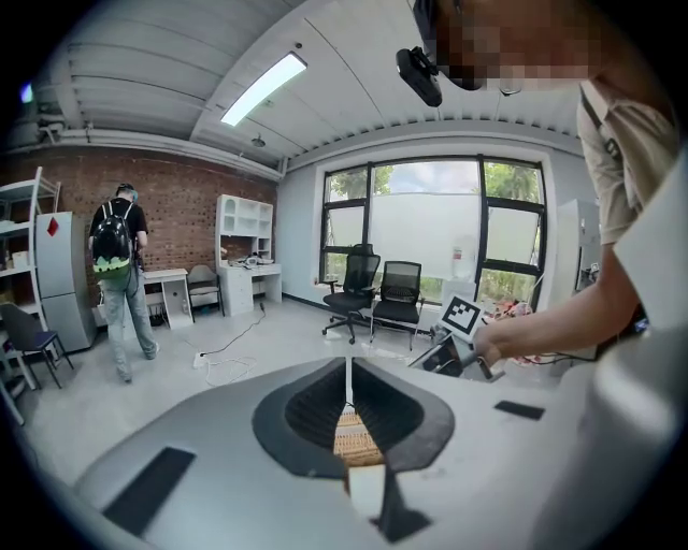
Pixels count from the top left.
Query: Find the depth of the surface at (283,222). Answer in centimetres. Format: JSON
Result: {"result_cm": 314}
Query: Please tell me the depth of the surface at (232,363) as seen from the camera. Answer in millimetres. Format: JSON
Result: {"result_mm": 1213}
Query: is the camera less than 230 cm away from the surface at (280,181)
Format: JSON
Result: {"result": false}
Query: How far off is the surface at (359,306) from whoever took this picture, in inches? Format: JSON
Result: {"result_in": 72}
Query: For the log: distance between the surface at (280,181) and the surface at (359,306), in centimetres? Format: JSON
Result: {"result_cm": 311}
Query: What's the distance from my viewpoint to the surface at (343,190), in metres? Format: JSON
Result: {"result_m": 2.78}
